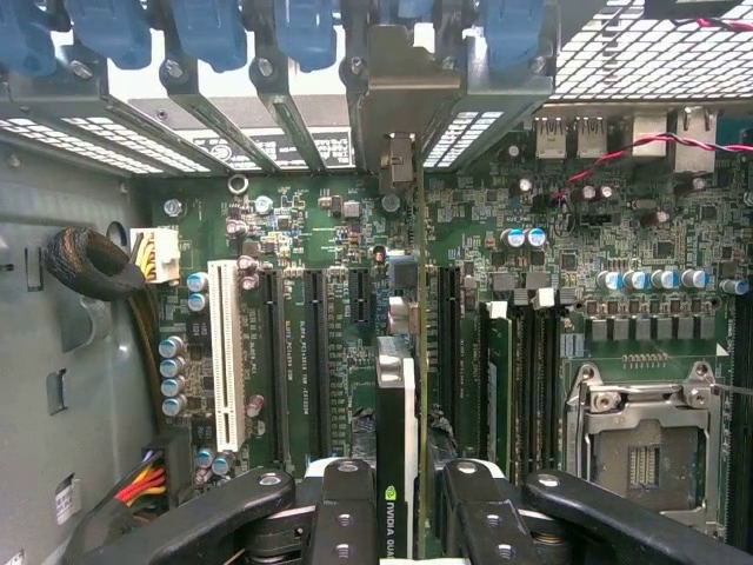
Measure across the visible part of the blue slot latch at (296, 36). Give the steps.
Real span ≈ 1.2 cm
Edges: (275, 36), (335, 36)
Span in pixels = 335 − 275 = 60 px
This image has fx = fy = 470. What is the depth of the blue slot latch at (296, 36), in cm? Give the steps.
Depth = focal length × real span / span in pixels = 470 × 1.2 / 60 = 9.4 cm
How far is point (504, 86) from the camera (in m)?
0.10
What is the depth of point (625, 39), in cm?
12.2
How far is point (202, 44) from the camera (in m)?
0.09
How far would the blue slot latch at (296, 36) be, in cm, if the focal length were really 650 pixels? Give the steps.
Depth = focal length × real span / span in pixels = 650 × 1.2 / 60 = 13.0 cm
